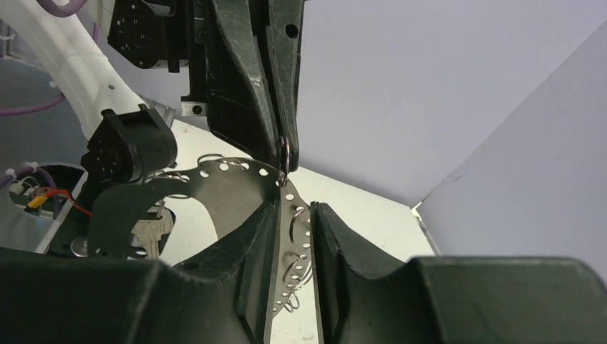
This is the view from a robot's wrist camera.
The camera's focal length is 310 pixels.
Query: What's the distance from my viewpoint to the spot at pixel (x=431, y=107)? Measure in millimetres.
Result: 745
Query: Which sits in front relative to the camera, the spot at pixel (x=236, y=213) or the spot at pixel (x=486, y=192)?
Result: spot at pixel (x=236, y=213)
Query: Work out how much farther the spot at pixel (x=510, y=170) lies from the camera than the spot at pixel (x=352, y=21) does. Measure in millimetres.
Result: 157
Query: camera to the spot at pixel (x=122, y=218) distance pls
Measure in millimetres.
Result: 151
